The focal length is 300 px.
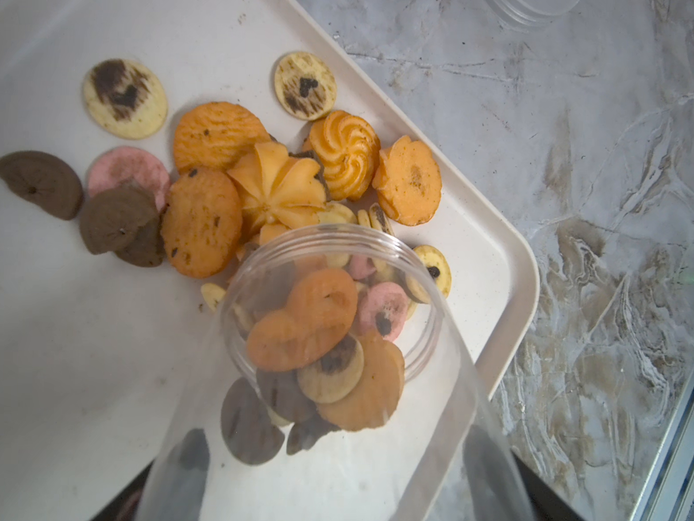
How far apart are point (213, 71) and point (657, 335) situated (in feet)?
1.113

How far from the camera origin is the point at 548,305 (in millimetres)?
199

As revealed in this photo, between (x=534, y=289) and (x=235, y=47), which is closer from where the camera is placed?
(x=235, y=47)

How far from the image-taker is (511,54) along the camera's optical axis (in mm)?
196

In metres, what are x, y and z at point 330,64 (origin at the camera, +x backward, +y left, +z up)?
(-0.153, 0.009, 0.091)

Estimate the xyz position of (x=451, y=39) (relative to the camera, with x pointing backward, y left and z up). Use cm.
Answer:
(-18.3, -6.1, 12.2)

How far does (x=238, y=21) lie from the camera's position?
142 millimetres

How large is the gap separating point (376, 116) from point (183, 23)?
0.315ft

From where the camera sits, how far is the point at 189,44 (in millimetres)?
135

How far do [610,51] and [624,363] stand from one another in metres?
0.210

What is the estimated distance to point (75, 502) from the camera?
0.113 meters

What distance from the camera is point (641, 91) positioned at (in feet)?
0.767

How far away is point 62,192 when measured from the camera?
0.379 feet

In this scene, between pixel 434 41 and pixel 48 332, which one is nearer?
pixel 48 332

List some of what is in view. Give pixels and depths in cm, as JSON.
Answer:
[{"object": "pale tray", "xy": [35, 318], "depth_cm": 11.2}]

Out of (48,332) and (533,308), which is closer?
(48,332)

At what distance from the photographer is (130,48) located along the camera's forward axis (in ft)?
0.419

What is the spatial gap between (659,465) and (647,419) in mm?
37
